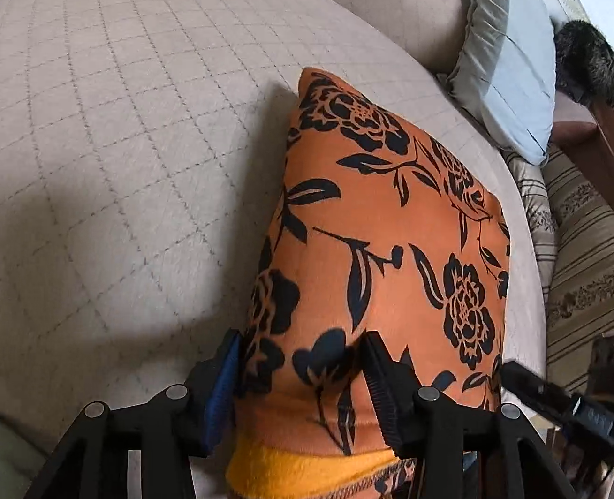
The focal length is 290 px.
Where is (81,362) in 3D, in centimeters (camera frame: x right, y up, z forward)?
(-10.1, -4.8, 9.2)

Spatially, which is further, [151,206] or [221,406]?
[151,206]

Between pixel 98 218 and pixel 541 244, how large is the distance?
0.77m

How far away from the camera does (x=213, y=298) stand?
0.449 feet

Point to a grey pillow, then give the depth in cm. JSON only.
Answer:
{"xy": [508, 71], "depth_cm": 38.3}

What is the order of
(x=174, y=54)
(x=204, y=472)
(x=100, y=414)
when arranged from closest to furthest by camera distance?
(x=100, y=414) < (x=204, y=472) < (x=174, y=54)

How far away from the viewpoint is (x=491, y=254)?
0.667 feet

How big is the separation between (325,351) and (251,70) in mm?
221

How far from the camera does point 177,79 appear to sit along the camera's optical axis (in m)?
0.16

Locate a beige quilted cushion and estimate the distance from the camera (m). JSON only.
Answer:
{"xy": [95, 151], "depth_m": 0.121}

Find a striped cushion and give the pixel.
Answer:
(597, 264)

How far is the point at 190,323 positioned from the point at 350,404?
0.08 meters

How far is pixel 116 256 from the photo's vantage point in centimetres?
11.5

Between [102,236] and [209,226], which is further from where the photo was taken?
[209,226]

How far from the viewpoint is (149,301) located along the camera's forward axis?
11.9cm

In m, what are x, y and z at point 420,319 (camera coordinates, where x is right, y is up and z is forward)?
(0.056, -0.034, 0.133)

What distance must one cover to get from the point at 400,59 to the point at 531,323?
531 mm

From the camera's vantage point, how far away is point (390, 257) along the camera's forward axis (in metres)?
0.13

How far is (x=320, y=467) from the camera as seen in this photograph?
0.09m

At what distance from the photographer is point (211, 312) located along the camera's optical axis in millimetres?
134
